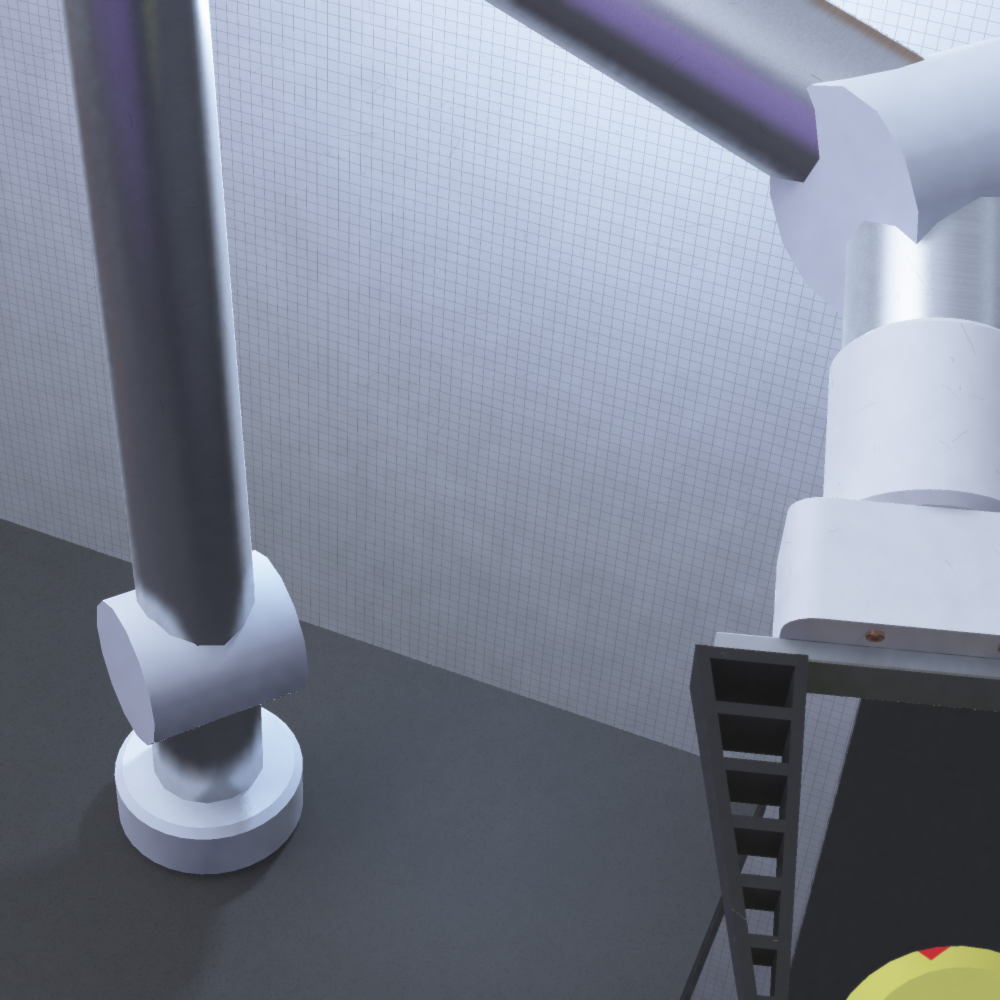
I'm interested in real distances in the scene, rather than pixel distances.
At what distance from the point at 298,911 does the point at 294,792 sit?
0.191 ft

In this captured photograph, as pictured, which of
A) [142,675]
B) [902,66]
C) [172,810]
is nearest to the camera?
[902,66]

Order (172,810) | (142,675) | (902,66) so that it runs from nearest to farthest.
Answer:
1. (902,66)
2. (142,675)
3. (172,810)

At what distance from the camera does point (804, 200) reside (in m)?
0.601

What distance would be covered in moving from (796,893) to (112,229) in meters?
1.022

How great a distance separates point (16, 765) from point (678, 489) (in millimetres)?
550

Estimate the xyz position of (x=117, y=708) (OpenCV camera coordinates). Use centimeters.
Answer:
(-20.5, 11.2, 105.1)

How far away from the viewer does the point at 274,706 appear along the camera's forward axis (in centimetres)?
105.8

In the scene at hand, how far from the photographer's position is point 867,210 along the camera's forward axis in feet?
1.887

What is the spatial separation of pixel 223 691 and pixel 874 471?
447 mm

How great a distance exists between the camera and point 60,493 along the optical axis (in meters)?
1.658

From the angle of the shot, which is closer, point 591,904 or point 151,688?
point 151,688

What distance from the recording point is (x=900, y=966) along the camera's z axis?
0.421 metres

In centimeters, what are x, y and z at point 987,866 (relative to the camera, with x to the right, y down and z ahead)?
(48.7, 36.6, 196.2)

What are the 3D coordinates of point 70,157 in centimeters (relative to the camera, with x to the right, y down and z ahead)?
(-31.1, -24.8, 142.1)

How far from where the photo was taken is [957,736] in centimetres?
209.1

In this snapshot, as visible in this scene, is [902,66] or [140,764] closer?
[902,66]

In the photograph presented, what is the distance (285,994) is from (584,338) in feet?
1.847

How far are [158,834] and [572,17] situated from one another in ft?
1.651

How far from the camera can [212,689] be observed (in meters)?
0.898

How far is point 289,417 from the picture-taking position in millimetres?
1497

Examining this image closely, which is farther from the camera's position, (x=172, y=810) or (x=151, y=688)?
(x=172, y=810)

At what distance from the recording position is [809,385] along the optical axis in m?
1.292
